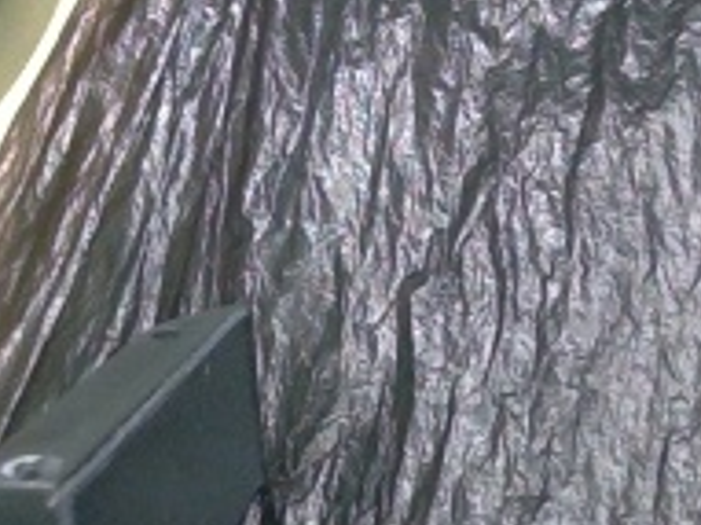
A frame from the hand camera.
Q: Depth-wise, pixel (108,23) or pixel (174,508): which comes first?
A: Pixel (174,508)
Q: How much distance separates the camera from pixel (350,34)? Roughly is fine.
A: 15 centimeters
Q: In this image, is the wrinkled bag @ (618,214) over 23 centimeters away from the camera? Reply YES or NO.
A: NO
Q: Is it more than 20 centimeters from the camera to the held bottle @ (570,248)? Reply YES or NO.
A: Not in frame
